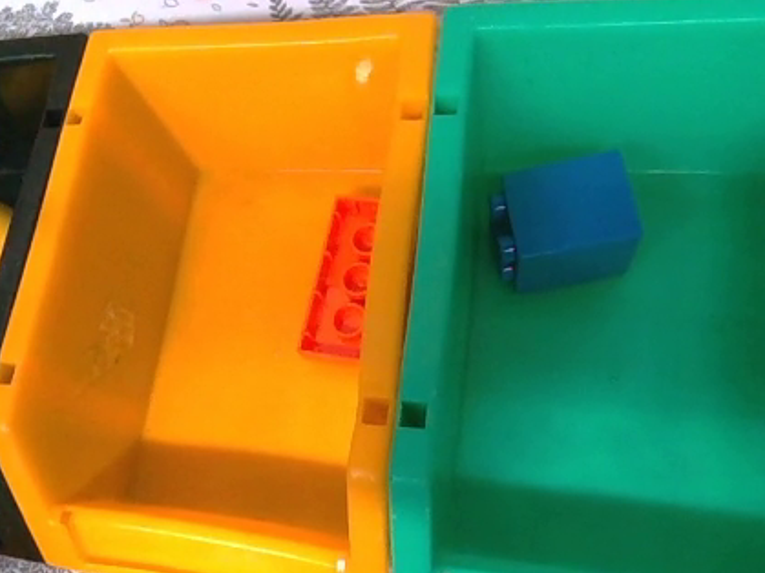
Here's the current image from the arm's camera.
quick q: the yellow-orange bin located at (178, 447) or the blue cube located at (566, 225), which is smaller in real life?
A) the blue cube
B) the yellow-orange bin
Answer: A) the blue cube
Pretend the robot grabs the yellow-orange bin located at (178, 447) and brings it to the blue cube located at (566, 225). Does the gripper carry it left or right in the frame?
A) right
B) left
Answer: A) right
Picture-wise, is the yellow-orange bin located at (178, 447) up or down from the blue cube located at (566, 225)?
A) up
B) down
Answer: B) down
